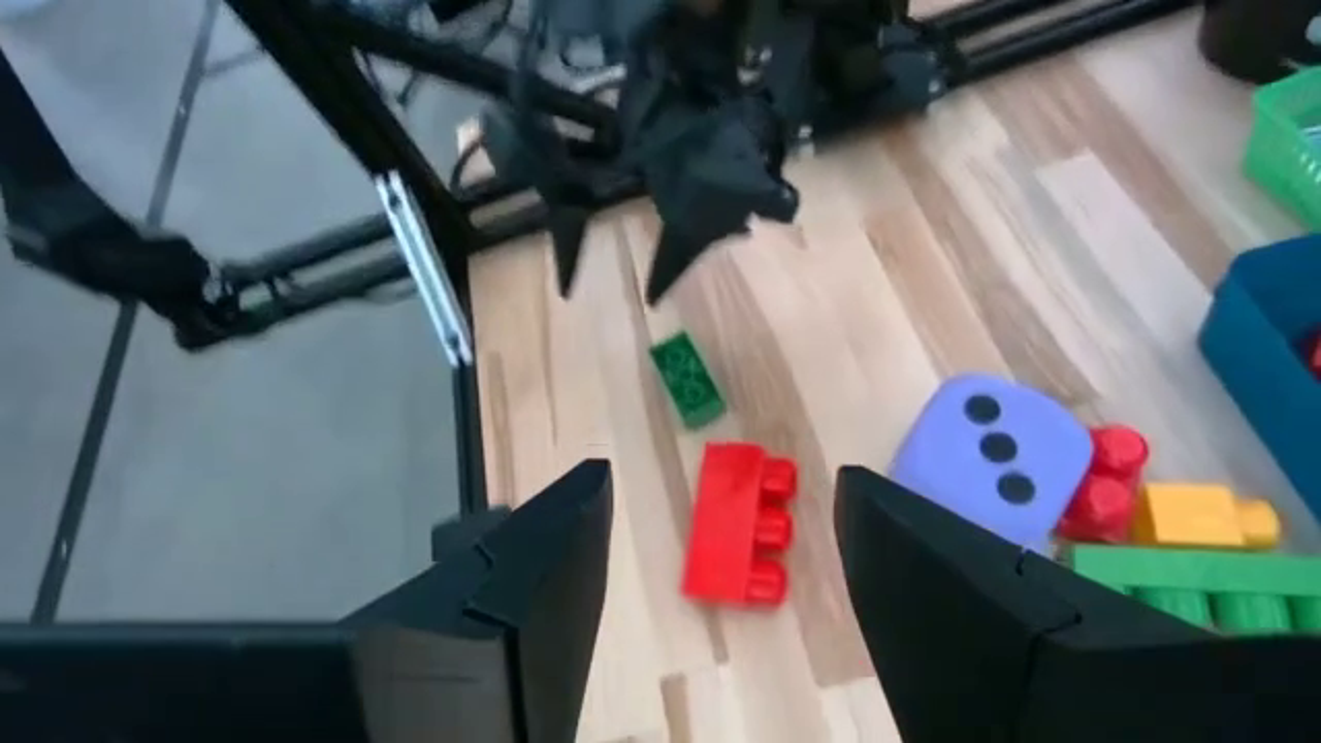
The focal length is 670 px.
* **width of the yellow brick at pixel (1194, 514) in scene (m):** 0.032
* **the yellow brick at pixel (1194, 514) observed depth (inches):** 13.3
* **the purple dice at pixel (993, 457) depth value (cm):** 32.9
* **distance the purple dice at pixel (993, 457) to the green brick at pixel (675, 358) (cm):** 21.5
